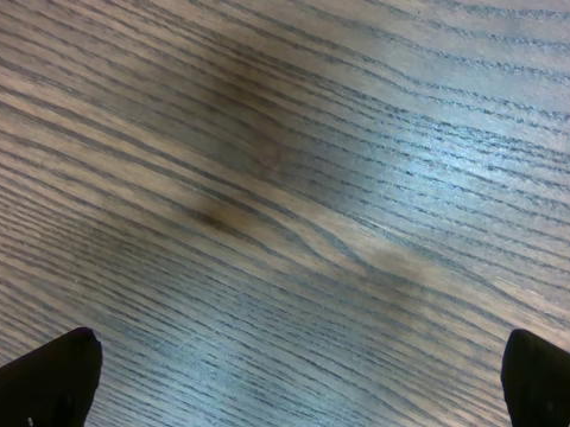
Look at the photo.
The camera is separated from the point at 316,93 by 5.1 in.
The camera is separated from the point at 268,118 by 5.2 in.
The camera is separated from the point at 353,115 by 5.1 in.
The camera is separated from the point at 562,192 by 5.0 in.
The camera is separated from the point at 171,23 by 5.2 in.
